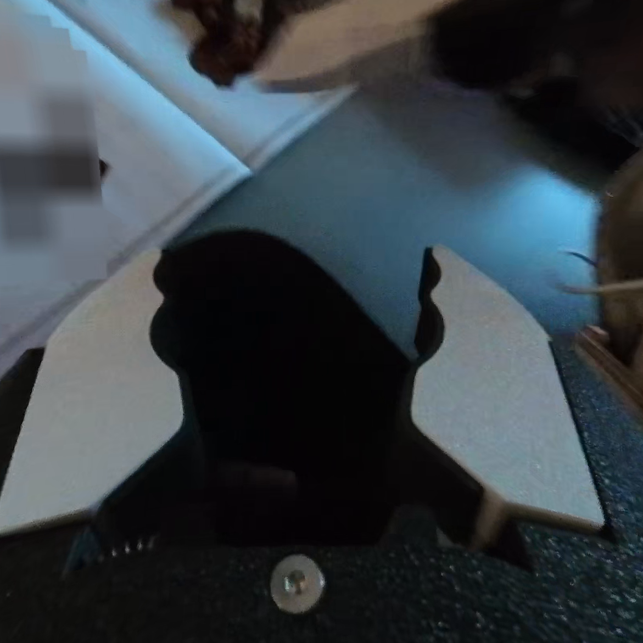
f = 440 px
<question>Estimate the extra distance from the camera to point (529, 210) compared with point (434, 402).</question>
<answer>0.179 m</answer>
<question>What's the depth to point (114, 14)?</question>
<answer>0.222 m</answer>
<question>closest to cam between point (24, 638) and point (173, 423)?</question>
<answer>point (24, 638)</answer>
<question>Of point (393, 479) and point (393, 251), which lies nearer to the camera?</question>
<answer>point (393, 479)</answer>
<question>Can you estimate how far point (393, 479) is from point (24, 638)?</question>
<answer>0.139 m</answer>
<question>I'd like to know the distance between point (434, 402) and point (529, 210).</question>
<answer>0.220 m</answer>
